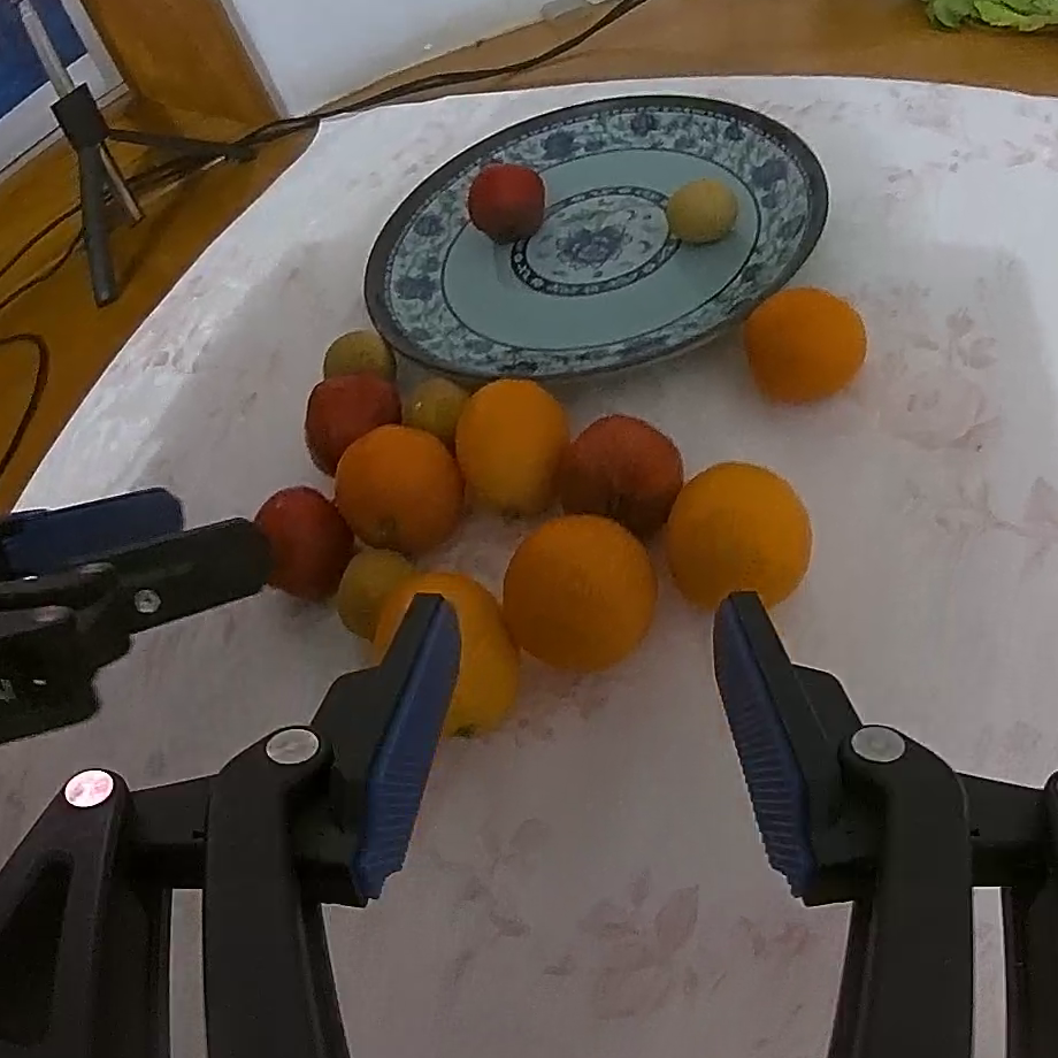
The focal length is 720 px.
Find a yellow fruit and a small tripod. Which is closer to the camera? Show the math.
Yellow fruit: pixel (579, 582), depth ~ 14.5 cm
Small tripod: pixel (106, 193), depth ~ 38.8 cm
Depths: 14.5 < 38.8
Closer to the camera: yellow fruit
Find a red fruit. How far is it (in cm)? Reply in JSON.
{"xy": [311, 541], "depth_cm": 17.9}
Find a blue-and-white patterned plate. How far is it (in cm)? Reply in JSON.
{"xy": [604, 291], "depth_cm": 24.2}
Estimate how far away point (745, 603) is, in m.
0.109
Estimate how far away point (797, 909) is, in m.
0.118
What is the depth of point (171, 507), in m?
0.185
